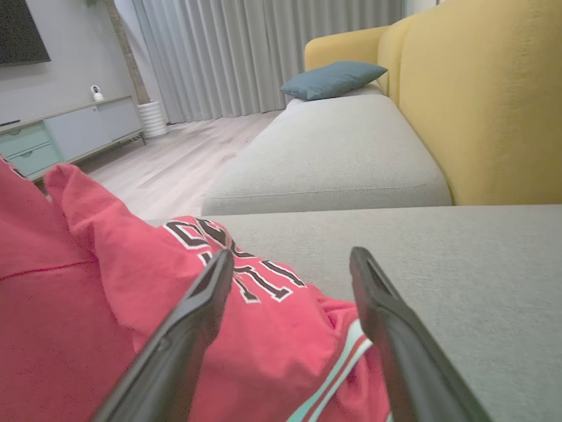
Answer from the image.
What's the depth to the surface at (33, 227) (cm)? 15.8 cm.
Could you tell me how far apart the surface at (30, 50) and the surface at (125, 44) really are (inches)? 41.3 in.
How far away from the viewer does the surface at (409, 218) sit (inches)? 15.0 in.
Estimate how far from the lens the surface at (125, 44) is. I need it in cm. 316.8 cm.
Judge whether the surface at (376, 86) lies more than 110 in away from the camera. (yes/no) No.
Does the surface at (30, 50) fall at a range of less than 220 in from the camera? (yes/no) Yes.
